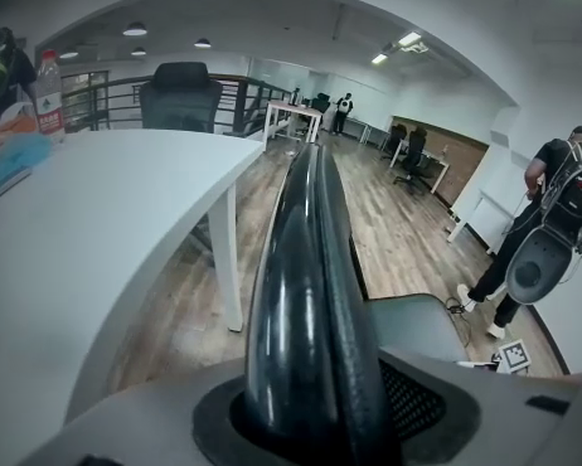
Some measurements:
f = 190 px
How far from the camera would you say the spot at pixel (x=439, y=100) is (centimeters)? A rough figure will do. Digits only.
344
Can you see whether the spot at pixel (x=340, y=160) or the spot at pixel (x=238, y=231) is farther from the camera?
spot at pixel (x=340, y=160)
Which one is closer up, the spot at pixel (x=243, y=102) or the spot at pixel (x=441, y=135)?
spot at pixel (x=243, y=102)
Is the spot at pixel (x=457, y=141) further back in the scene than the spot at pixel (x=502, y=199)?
yes
